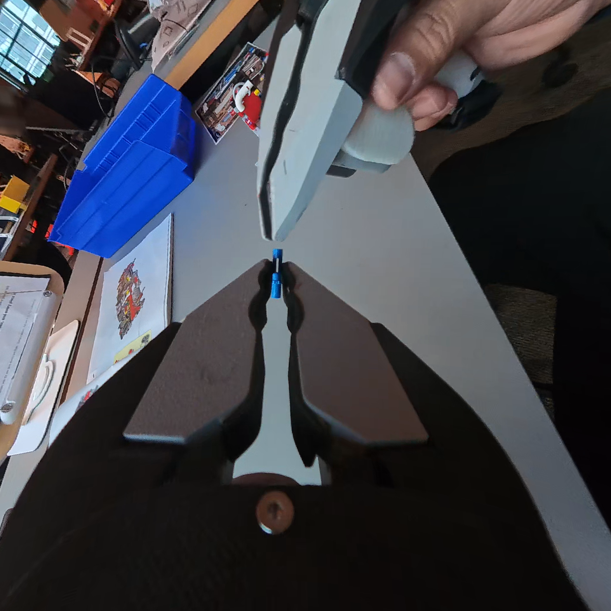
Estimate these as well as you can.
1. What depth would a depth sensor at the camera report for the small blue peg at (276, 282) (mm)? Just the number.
134
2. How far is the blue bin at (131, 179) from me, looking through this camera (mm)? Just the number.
452
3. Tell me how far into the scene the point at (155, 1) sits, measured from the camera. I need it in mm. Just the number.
596
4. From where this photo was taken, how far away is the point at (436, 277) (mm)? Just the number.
210
